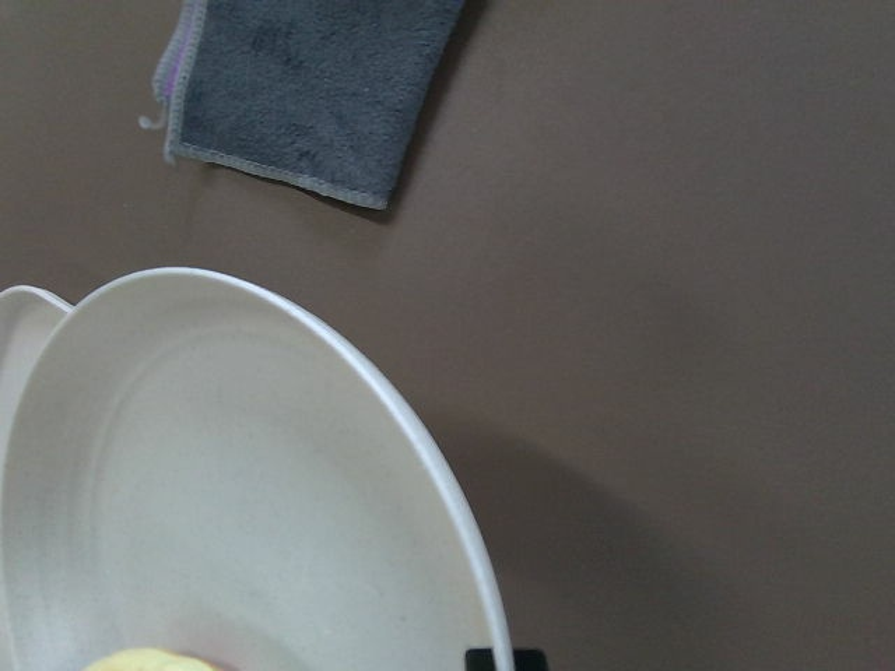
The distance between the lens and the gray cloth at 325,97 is 11 inches.
